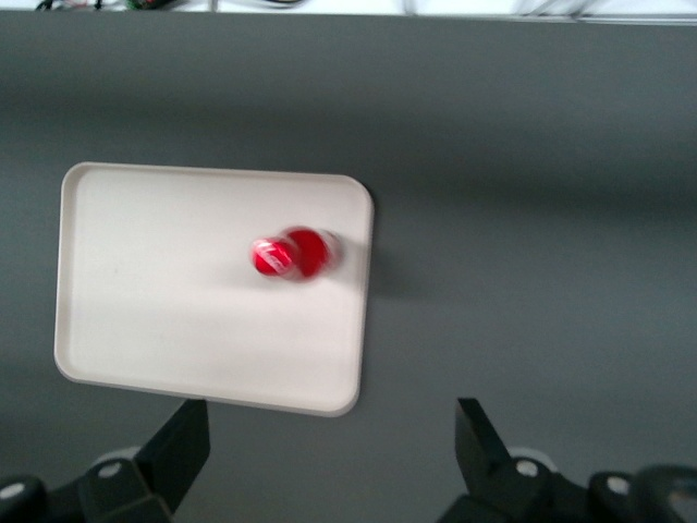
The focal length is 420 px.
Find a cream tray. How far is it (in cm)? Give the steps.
Pixel: (163, 283)
Endpoints: (57, 273), (366, 298)
Apparent span = sqrt((366 - 57)^2 + (298 - 273)^2) = 310 px
Physical span: about 38.8 cm
Depth = focal length * physical span / apparent span = 420 * 38.8 / 310 = 52.6 cm
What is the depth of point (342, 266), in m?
0.478
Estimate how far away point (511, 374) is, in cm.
46.0
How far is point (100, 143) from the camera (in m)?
0.510
